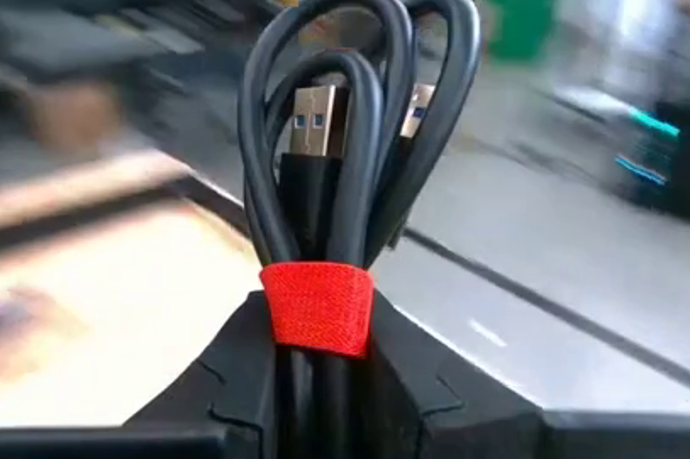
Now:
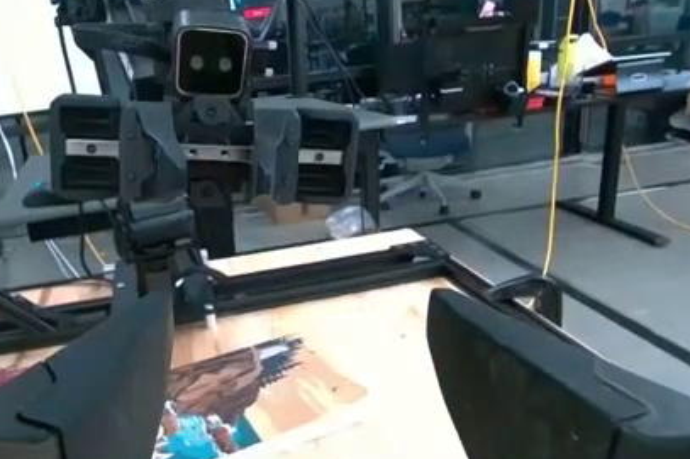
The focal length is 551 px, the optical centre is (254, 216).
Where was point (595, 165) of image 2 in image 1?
hidden
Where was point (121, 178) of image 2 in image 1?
moved
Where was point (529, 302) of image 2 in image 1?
hidden
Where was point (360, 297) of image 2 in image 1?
[111, 234]
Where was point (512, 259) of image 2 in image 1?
hidden
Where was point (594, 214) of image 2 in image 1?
hidden
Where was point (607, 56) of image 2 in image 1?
out of view
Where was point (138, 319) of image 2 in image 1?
on the gripper
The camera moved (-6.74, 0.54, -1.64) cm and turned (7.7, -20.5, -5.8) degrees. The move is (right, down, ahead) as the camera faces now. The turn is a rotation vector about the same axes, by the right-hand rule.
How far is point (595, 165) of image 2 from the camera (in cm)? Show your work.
Same point in image 1: hidden, so can't triangulate
Depth: about 383.4 cm
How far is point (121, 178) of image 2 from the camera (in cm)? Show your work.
Same point in image 1: it moved, so can't triangulate
Depth: about 30.6 cm
